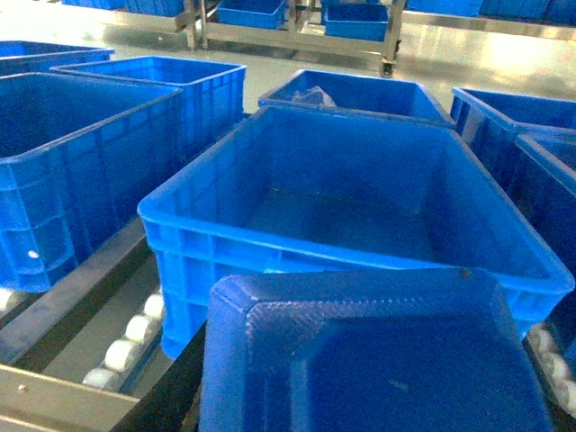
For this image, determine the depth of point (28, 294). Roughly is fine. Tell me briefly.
Close to 43 cm.
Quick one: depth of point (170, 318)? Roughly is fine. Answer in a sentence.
Point (170, 318) sits about 33 cm away.
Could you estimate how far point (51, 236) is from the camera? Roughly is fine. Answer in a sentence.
Its depth is about 41 cm.
